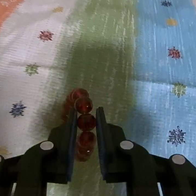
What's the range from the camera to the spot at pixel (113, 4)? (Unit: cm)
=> 25.5 centimeters from the camera.
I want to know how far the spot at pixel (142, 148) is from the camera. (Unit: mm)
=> It's roughly 81 millimeters from the lens.
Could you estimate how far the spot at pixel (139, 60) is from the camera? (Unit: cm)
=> The spot at pixel (139, 60) sits about 21.3 centimeters away.
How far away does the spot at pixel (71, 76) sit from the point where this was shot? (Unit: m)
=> Depth: 0.206 meters.
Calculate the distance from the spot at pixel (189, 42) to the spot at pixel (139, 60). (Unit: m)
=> Somewhere around 0.092 meters.
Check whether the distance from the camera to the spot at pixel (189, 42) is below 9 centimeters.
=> No.
